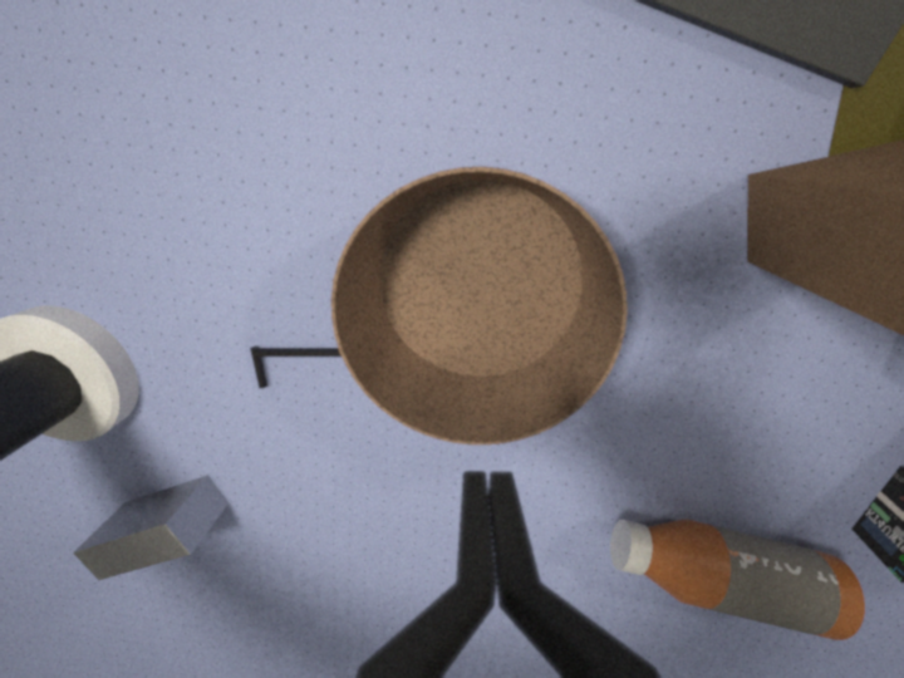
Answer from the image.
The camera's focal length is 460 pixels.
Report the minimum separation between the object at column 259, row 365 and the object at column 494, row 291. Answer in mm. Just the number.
22
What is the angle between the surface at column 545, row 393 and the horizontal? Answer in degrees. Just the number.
83
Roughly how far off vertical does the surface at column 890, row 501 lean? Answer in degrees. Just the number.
0
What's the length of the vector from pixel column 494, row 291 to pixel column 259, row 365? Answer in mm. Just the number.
153
